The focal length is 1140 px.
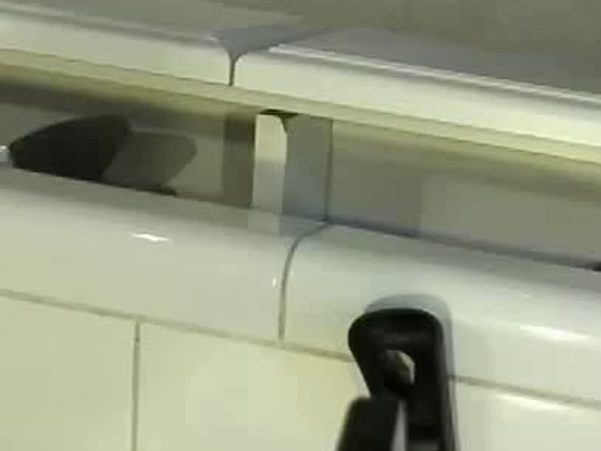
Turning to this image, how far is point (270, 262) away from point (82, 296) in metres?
0.085

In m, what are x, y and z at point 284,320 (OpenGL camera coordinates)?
(-0.006, -0.038, -0.466)

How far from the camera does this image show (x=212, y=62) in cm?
51.8

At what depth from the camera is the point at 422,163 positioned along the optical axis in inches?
24.33

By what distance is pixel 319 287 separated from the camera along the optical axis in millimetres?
458

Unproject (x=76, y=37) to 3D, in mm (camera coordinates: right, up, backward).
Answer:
(-96, 82, -535)

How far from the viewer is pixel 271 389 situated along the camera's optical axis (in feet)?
1.563

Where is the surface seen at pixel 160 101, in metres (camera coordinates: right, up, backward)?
(-0.070, 0.063, -0.613)

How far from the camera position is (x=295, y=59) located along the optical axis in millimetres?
509

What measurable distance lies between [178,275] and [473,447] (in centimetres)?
13.9

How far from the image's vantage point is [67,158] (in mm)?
622

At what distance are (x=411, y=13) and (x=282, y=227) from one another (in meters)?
0.959

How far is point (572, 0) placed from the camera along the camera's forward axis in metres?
1.324

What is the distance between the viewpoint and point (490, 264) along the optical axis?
0.464 meters

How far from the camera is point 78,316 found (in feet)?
1.638

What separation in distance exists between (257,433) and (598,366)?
0.147 m
